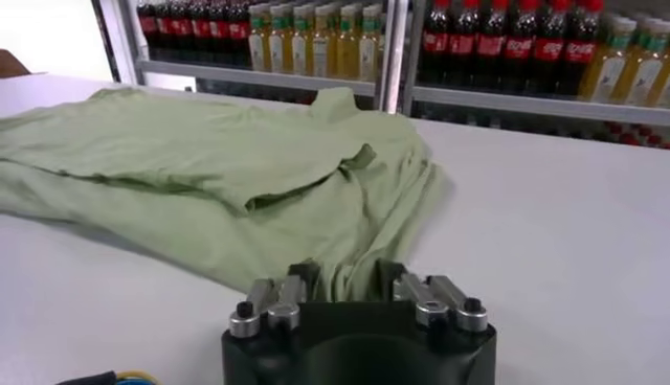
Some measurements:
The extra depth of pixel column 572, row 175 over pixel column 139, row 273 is 0.136 m.
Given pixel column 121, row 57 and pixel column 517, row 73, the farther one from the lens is pixel column 121, row 57.
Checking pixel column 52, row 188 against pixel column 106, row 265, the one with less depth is pixel column 106, row 265.
